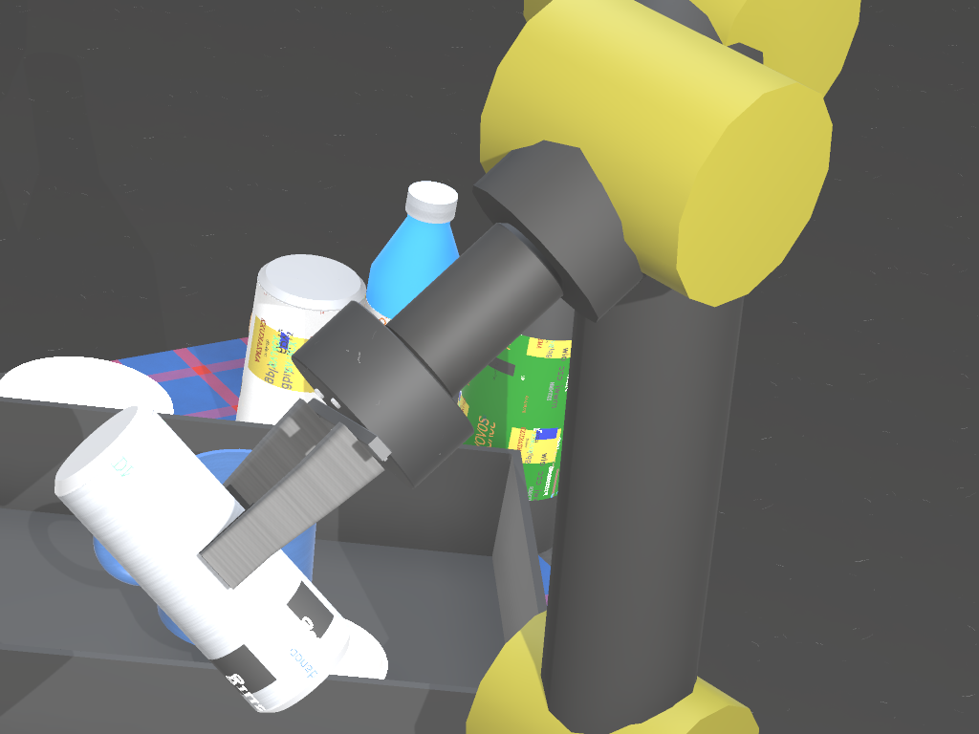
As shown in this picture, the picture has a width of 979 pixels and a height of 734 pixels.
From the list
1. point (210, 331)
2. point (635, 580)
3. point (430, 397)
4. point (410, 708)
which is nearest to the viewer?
point (430, 397)

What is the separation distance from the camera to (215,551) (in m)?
1.508

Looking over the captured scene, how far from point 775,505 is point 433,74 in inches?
42.37

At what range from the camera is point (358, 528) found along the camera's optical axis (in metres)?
2.202

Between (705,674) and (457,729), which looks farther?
(705,674)

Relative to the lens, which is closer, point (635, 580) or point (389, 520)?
point (635, 580)

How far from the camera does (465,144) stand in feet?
15.584

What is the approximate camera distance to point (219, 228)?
4.433 m

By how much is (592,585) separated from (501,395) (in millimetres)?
407

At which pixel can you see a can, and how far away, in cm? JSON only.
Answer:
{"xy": [163, 545], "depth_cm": 151.1}

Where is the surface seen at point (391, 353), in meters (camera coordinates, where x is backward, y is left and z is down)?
(-1.517, 0.040, -0.006)

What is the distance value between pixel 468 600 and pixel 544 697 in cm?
32.5

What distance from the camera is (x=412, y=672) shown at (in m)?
2.097

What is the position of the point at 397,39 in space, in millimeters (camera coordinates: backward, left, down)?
(-5002, 124, -441)

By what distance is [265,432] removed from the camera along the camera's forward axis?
7.103 ft

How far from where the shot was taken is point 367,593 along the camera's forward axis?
216.1cm

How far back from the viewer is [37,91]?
4679 mm

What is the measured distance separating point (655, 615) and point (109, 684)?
32.0 cm
